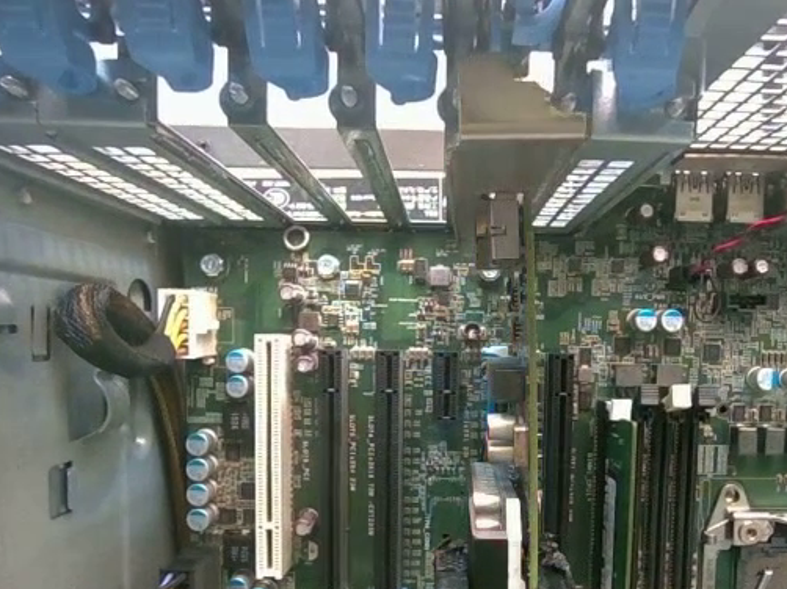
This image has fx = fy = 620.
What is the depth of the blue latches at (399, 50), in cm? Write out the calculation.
Actual size ~ 1.1 cm
Edge pixels: (367, 50), (435, 50)
Apparent size = 435 - 367 = 68 px
Distance = focal length * actual size / apparent size = 620 * 1.1 / 68 = 10.0 cm
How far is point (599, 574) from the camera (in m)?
0.23
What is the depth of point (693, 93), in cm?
11.5
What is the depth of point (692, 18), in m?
0.11
